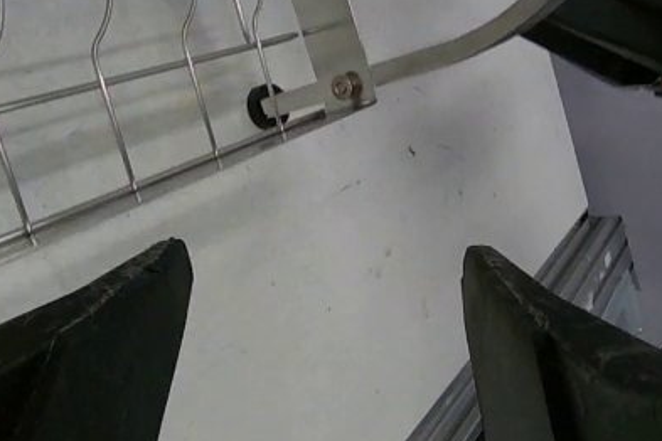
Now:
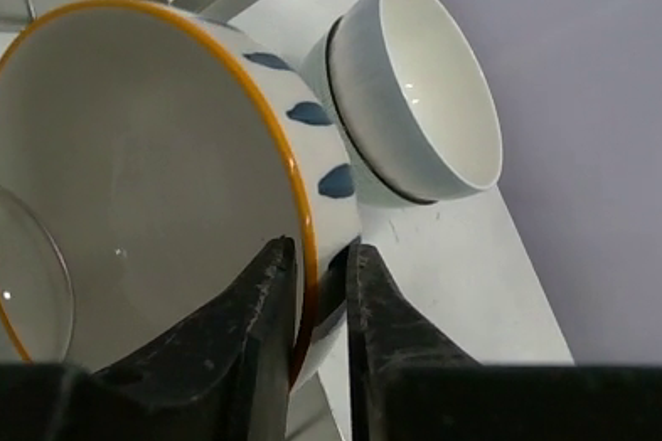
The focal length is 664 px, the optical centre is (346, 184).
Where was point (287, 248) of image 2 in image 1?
on the gripper
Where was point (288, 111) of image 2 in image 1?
out of view
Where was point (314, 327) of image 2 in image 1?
moved
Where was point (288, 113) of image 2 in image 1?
out of view
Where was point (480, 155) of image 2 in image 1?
out of view
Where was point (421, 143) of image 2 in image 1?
out of view
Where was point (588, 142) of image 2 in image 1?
out of view
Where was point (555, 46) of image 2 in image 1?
out of view
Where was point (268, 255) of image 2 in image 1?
on the gripper
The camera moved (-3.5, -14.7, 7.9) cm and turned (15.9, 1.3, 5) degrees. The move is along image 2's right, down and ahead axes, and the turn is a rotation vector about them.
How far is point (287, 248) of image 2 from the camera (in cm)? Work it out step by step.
Same point in image 1: it moves with the camera, so can't triangulate
Depth by eye ~ 13.9 cm
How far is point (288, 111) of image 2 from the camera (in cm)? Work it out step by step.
Same point in image 1: out of view, so can't triangulate
Depth by eye ~ 13.9 cm
